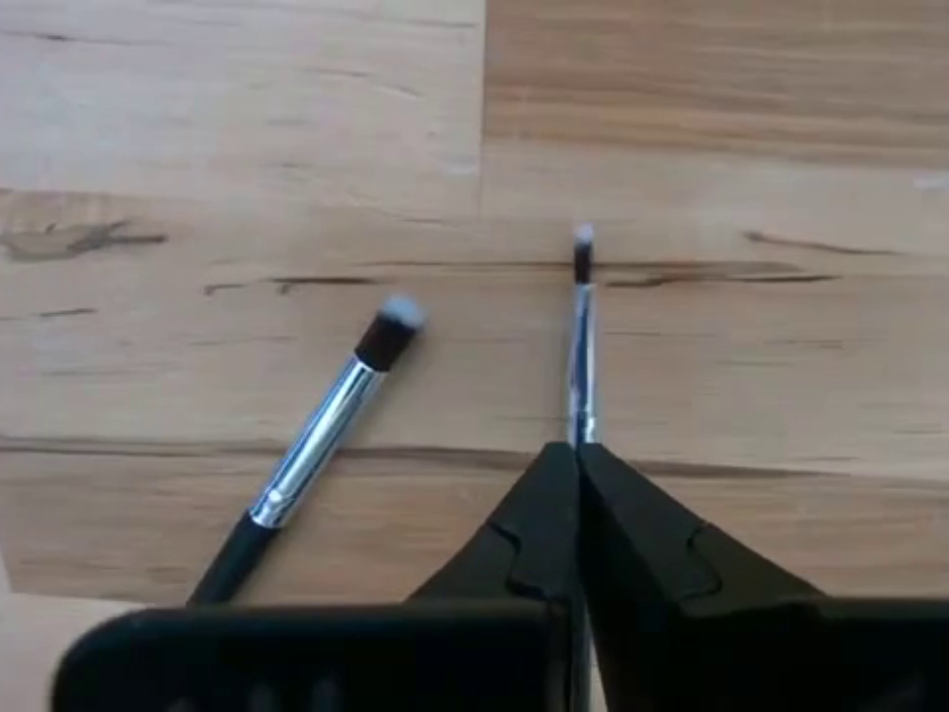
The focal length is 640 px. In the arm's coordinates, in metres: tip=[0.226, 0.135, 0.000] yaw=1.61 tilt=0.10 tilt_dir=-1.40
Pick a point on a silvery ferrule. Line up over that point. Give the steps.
Silvery ferrule: at (578, 420)
Where the gripper would land: (584, 436)
Offset right in the picture ≈ -0.002 m
Offset up in the picture ≈ 0.003 m
Picture right, in the arm's axes = (cos(yaw), sin(yaw)) = (cos(1.61), sin(1.61)) = (-0.039, 0.999)
Picture up, in the arm's axes = (-sin(yaw), cos(yaw)) = (-0.999, -0.039)
Move = offset right × picture right + offset up × picture up = -0.002 × (-0.039, 0.999) + 0.003 × (-0.999, -0.039) = (-0.003, -0.002) m
Target = tip + move = (0.226, 0.135) + (-0.003, -0.002) = (0.223, 0.133) m
Distance to move = √((-0.003)² + (-0.002)²) = 0.004 m
Lined up before the move (within 0.02 m)? 0.004 < 0.02, so yes
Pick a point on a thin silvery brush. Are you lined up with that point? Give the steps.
Thin silvery brush: at (582, 339)
Where the gripper would land: (584, 436)
Offset right in the picture ≈ -0.001 m
Offset up in the picture ≈ 0.018 m
Picture right, in the arm's axes = (cos(yaw), sin(yaw)) = (cos(1.61), sin(1.61)) = (-0.039, 0.999)
Picture up, in the arm's axes = (-sin(yaw), cos(yaw)) = (-0.999, -0.039)
Move = offset right × picture right + offset up × picture up = -0.001 × (-0.039, 0.999) + 0.018 × (-0.999, -0.039) = (-0.018, -0.002) m
Target = tip + move = (0.226, 0.135) + (-0.018, -0.002) = (0.208, 0.133) m
Distance to move = √((-0.018)² + (-0.002)²) = 0.018 m
Lined up (within 0.02 m)? 0.018 < 0.02, so yes
